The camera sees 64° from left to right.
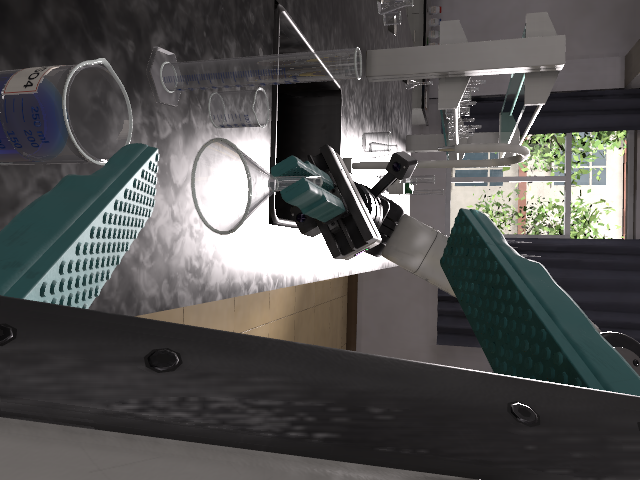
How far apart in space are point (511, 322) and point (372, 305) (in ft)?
17.678

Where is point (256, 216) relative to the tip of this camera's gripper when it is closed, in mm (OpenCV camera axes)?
(-108, -30, 726)

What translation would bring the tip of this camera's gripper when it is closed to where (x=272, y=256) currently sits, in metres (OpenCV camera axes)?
(-0.087, 0.043, 0.807)

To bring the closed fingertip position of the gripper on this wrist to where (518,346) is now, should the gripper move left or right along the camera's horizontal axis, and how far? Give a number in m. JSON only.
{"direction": "right", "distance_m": 0.055}

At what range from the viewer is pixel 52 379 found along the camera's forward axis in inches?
2.37

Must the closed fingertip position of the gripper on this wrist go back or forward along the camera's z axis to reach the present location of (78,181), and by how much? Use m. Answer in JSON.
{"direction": "back", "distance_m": 0.051}

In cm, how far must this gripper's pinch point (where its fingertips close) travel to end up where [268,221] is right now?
80.3

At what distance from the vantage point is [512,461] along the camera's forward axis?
0.211ft

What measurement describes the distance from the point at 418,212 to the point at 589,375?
17.542 feet

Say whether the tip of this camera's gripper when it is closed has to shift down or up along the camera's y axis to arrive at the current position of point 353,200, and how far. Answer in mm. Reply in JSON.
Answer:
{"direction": "up", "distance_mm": 29}

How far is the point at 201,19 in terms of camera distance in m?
0.708

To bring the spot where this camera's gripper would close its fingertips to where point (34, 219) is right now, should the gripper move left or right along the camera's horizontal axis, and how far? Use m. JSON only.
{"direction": "left", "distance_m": 0.058}

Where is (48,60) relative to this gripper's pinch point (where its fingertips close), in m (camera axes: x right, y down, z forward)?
(-0.232, -0.145, 0.264)

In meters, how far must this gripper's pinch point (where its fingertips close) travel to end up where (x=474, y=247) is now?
0.059

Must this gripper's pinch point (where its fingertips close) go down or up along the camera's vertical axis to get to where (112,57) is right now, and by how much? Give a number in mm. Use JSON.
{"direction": "up", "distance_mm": 177}

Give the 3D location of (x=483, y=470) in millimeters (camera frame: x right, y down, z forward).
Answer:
(20, 28, 63)

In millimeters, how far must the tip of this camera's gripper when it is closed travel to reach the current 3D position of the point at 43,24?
389

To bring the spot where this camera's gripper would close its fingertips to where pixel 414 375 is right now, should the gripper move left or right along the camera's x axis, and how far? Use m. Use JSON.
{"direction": "right", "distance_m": 0.018}

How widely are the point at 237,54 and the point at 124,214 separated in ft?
2.427

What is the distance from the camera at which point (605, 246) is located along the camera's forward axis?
473.3cm
